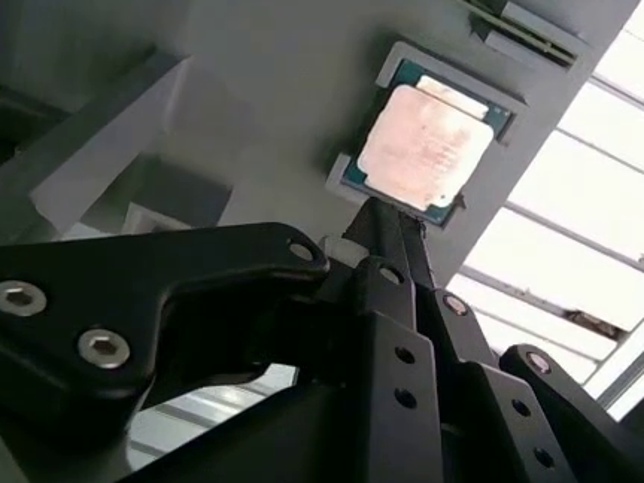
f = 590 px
Query: Work out how far the spot at (27, 374) is from the camera's viewpoint. Reply in plain English.
Result: The depth of the spot at (27, 374) is 6.6 cm.
Query: Work out how far the spot at (134, 364) is from the camera's viewpoint. Reply in plain English.
Result: The depth of the spot at (134, 364) is 7.1 cm.
Query: Work out how far the spot at (267, 106) is from the camera's viewpoint. Reply in plain English.
Result: The depth of the spot at (267, 106) is 24.0 cm.
Query: Work out how far the spot at (392, 85) is from the camera's viewpoint. Reply in plain English.
Result: The depth of the spot at (392, 85) is 22.0 cm.
Query: Work out how far the spot at (295, 40) is from the camera's viewpoint. Reply in plain English.
Result: The depth of the spot at (295, 40) is 22.6 cm.
Query: Work out how far the spot at (449, 2) is from the camera's viewpoint. Reply in plain English.
Result: The depth of the spot at (449, 2) is 21.6 cm.
Query: Depth to the spot at (200, 416), please. Reply in plain English.
Result: The image puts the spot at (200, 416) at a depth of 34.1 cm.
Query: Give an estimate of the distance between the spot at (392, 85) and the spot at (27, 374). Reply in plain English.
Result: The direct distance between the spot at (392, 85) and the spot at (27, 374) works out to 18.0 cm.
